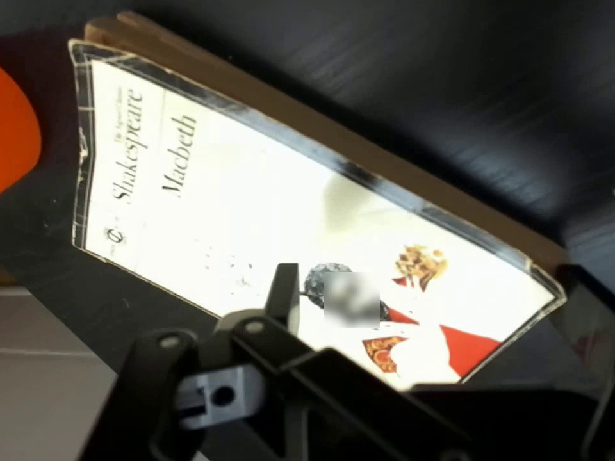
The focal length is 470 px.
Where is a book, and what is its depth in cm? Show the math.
Position in the image: (231, 186)
Opposite edges: (79, 115), (507, 344)
Span in pixels = sqrt((507 - 79)^2 + (344 - 115)^2) = 485 px
Real span ≈ 17.4 cm
Depth = focal length * real span / span in pixels = 470 * 17.4 / 485 = 16.9 cm
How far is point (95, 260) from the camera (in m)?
0.233
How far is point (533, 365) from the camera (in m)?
0.200
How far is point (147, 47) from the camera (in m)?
0.149
